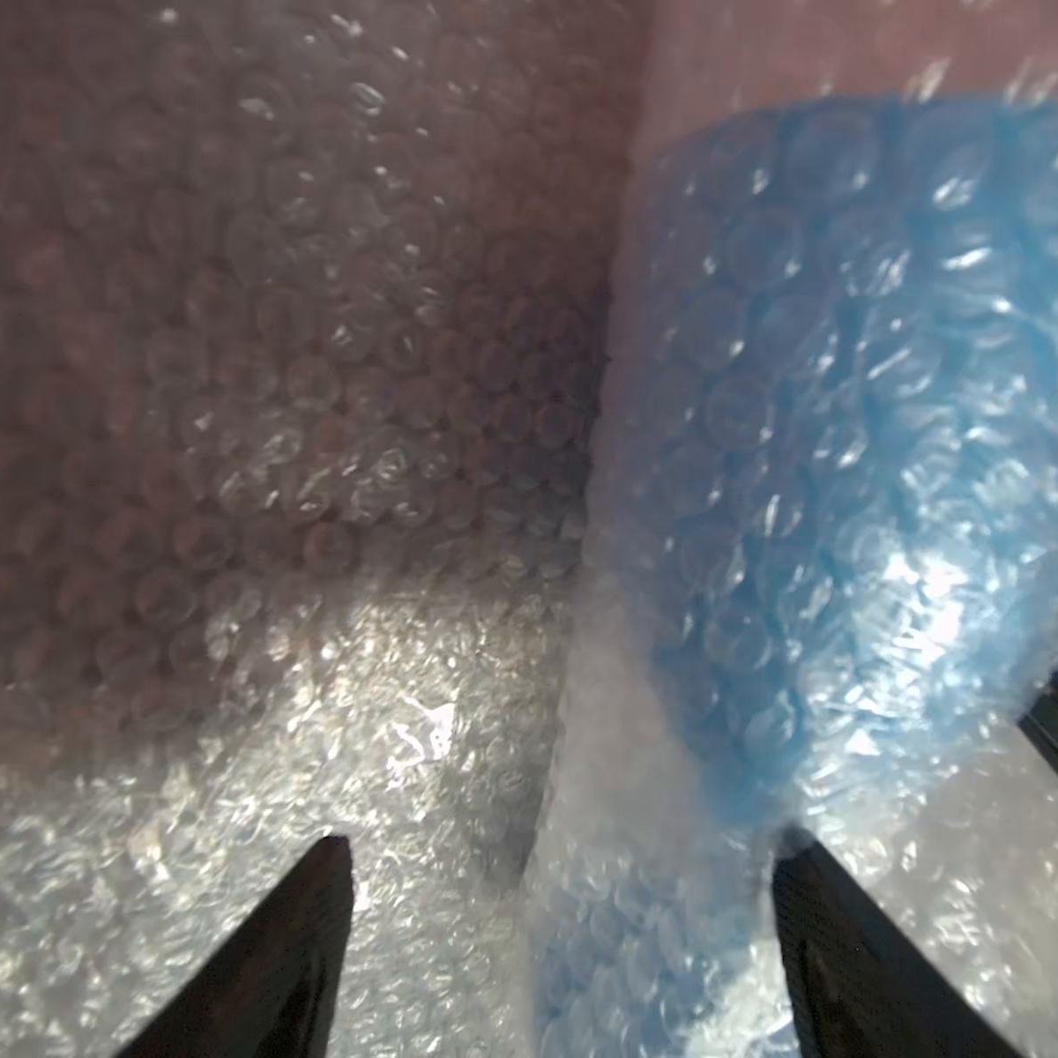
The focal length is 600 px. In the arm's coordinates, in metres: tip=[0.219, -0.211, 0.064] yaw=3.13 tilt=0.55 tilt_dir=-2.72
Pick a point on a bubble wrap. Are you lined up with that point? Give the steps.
Bubble wrap: at (165, 317)
Going straight down, the gripper lands at: (453, 704)
Gap right in the picture ≈ -0.046 m
Gap up in the picture ≈ 0.078 m
Picture right, in the arm's axes = (cos(yaw), sin(yaw)) = (cos(3.13), sin(3.13)) = (-1.000, 0.012)
Picture up, in the arm's axes = (-sin(yaw), cos(yaw)) = (-0.012, -1.000)
Move = gap right * picture right + gap up * picture up = -0.046 * (-1.000, 0.012) + 0.078 * (-0.012, -1.000) = (0.045, -0.079) m
Goal = tip + move = (0.219, -0.211) + (0.045, -0.079) = (0.264, -0.290) m
Length of the move = sqrt(0.045^2 + (-0.079)^2) = 0.091 m
Lined up (within 0.02 m)? 0.091 >= 0.02, so no
